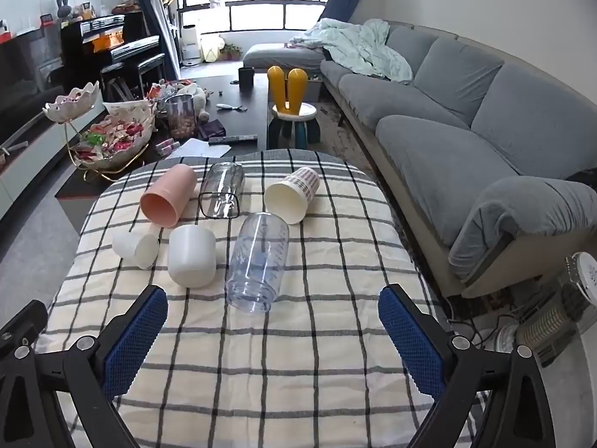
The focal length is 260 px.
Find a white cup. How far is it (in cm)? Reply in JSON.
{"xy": [191, 265], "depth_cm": 31.4}
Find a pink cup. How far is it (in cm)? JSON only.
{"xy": [165, 199], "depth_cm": 41.8}
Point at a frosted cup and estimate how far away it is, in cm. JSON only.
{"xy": [139, 247], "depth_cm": 34.0}
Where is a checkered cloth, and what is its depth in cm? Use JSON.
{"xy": [307, 386], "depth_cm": 24.7}
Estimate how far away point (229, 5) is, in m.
3.44
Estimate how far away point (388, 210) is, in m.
0.46
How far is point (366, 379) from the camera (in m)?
0.25
